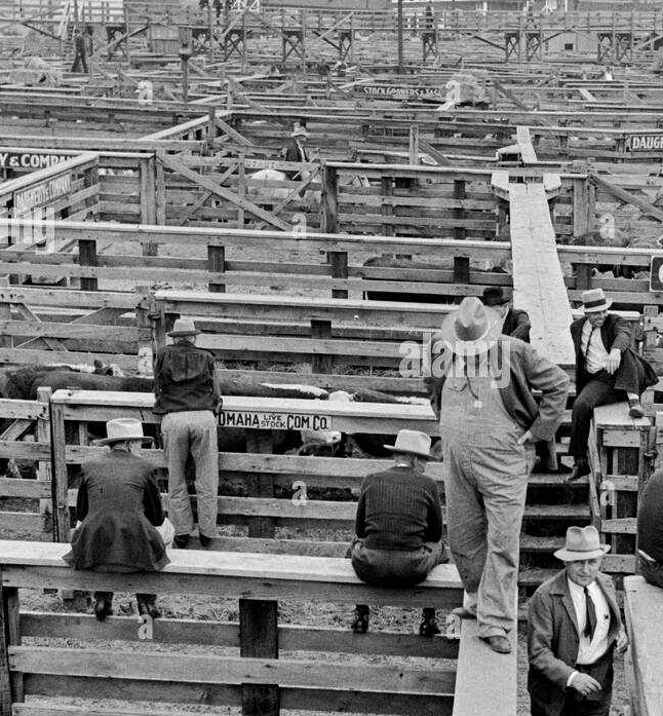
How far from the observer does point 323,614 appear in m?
11.7

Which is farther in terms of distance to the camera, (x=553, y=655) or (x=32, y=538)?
(x=32, y=538)

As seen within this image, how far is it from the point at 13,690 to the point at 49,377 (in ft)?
20.2

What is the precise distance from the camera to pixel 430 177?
76.3 ft

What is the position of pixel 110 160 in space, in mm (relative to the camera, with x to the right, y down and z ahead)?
(-3002, -2681, 23218)

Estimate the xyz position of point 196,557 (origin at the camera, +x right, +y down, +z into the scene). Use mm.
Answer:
(-659, 975, 8248)

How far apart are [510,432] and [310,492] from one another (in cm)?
522

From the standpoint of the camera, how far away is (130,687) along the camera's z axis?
26.5 ft

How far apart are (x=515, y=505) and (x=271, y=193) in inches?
753

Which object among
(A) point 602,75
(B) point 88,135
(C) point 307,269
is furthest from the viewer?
(A) point 602,75

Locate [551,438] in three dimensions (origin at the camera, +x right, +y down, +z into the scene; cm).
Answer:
(155, 57, 1177)

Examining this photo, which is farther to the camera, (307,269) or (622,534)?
(307,269)

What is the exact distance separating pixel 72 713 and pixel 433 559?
186cm

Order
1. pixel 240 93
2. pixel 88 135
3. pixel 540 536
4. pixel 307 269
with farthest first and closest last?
pixel 240 93 → pixel 88 135 → pixel 307 269 → pixel 540 536

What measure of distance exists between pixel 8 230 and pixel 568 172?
8631 mm

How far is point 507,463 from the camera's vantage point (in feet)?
25.4

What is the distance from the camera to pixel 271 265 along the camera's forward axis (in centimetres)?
1854

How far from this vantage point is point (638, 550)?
7.87 meters

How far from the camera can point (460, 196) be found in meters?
24.2

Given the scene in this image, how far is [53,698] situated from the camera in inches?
352

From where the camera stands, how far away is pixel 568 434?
42.0ft

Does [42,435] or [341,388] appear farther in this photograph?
[341,388]

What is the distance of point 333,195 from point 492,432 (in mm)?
15550
